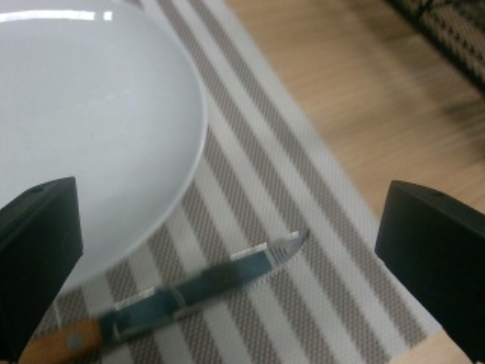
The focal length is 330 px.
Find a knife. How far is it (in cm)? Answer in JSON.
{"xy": [196, 291], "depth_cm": 14.5}
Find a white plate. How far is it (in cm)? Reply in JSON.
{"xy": [14, 129], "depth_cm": 17.7}
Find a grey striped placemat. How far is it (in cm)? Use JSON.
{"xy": [272, 182], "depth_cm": 17.9}
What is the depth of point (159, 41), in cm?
19.8
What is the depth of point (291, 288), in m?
0.153
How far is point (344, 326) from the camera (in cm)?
14.7
